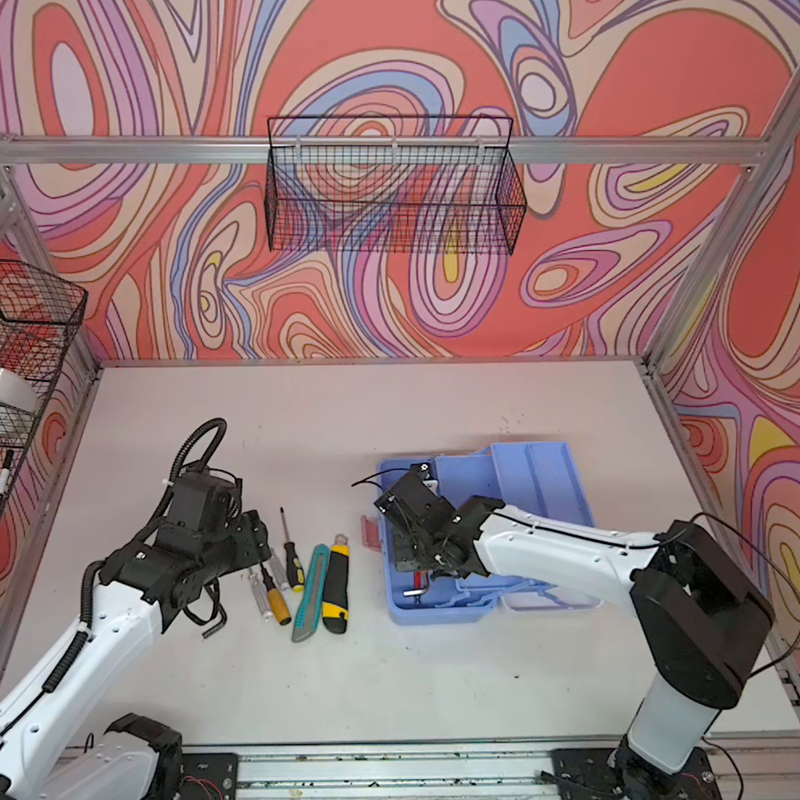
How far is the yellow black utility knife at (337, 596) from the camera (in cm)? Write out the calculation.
Edges: (337, 559), (337, 634)
True span: about 11.5 cm
Apparent span = 634 - 559 = 75 px
Focal length: about 590 px
Distance = focal length * true span / apparent span = 590 * 11.5 / 75 = 90.5 cm
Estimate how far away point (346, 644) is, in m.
0.87
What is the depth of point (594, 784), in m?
0.74
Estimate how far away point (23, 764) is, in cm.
41.3
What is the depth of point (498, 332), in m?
1.24
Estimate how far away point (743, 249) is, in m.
1.02
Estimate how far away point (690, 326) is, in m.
1.17
